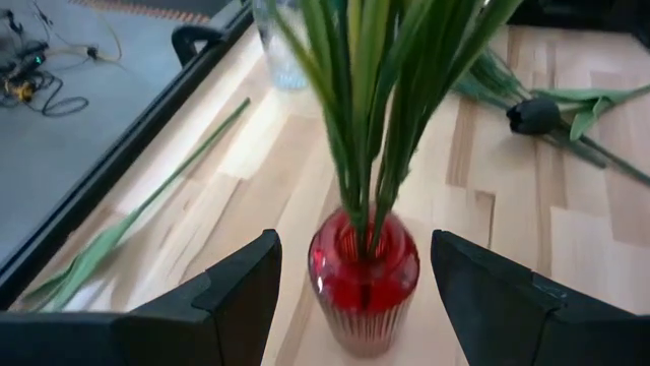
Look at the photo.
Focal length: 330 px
Input: Reading the photo left to right like a line of English text, do you come to the dark bud at (x=533, y=116) after or before the photo's centre?
Output: after
Input: With pixel x growing to the right, is the x of the red vase at (x=364, y=286) minus the x of the dark bud at (x=533, y=116) positive or negative?
Output: negative
Input: If a fog effect that thickens with distance were added to this image, which of the red vase at (x=364, y=286) or the dark bud at (x=533, y=116) would look more washed out?
Output: the dark bud
Input: Turn the image a quarter turn counterclockwise. Which of the red vase at (x=364, y=286) or the dark bud at (x=533, y=116) would then be further right?
Output: the red vase
